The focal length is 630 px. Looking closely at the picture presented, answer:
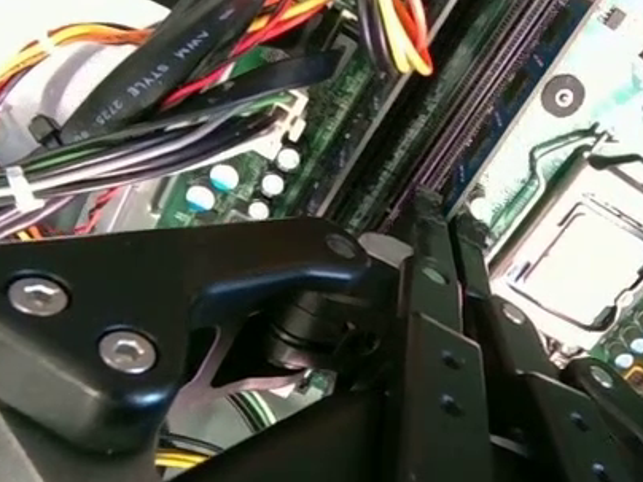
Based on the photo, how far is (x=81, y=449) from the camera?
0.232 ft

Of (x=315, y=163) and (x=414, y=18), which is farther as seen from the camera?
(x=315, y=163)

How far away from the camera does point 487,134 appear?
170 mm

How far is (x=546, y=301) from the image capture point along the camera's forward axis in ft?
0.627

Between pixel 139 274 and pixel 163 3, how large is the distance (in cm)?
6.0

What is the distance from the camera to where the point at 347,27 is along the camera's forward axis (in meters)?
0.148

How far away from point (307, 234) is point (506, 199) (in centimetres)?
8.9

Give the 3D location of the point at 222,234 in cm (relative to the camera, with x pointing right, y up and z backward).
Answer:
(-1.6, 0.1, -10.3)

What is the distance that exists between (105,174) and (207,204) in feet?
0.205

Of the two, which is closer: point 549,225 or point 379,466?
point 379,466

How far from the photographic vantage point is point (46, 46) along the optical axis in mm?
165

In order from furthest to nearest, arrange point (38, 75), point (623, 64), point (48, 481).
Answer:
point (38, 75)
point (623, 64)
point (48, 481)

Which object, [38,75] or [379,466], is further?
[38,75]

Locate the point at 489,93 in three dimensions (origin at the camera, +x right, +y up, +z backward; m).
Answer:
(0.045, 0.039, -0.167)

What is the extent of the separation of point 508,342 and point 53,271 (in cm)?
7.8

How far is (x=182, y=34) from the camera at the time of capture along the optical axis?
10.8 centimetres

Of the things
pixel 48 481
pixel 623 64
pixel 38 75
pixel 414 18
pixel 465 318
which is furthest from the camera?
pixel 38 75

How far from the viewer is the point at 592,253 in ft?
0.601

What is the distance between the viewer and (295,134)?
6.25 inches

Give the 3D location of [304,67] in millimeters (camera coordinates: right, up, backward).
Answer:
(-3, 34, -129)

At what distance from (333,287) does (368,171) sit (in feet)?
0.239

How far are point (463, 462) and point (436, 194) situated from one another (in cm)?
10.9

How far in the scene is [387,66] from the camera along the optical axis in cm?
11.0
